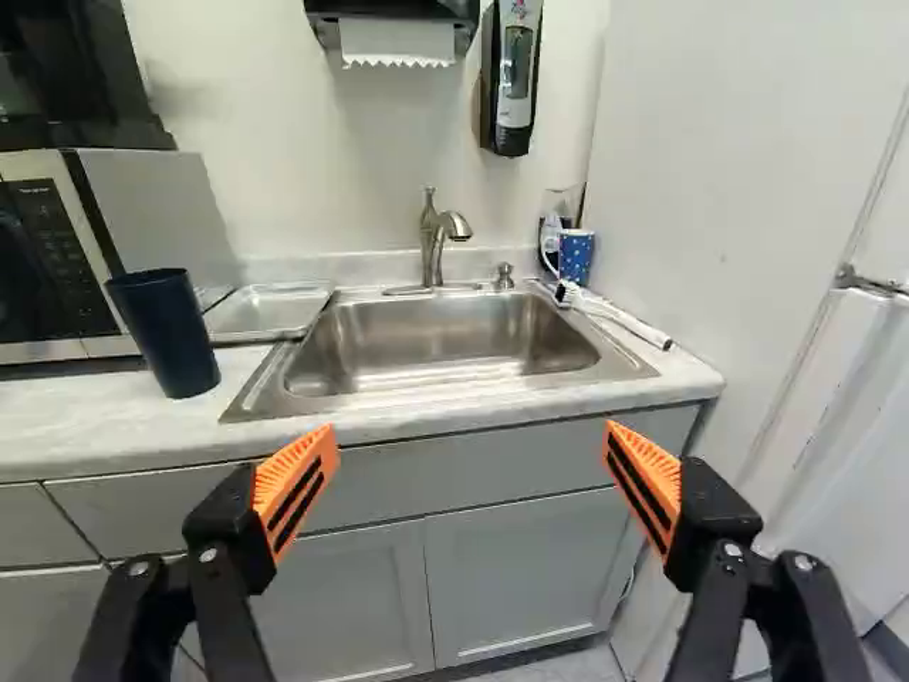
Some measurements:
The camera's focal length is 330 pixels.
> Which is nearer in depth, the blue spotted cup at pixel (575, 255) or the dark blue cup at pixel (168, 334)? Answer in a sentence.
Looking at the blue spotted cup at pixel (575, 255) and the dark blue cup at pixel (168, 334), what sits nearer the lens is the dark blue cup.
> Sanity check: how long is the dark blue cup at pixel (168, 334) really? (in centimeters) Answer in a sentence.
The estimated length of the dark blue cup at pixel (168, 334) is 17.4 cm.
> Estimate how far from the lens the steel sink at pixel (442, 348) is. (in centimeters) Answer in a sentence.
Seen from the camera, the steel sink at pixel (442, 348) lies at a depth of 83.1 cm.
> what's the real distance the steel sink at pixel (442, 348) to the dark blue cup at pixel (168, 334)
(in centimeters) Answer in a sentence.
Going straight from the steel sink at pixel (442, 348) to the dark blue cup at pixel (168, 334) covers 52.5 cm.
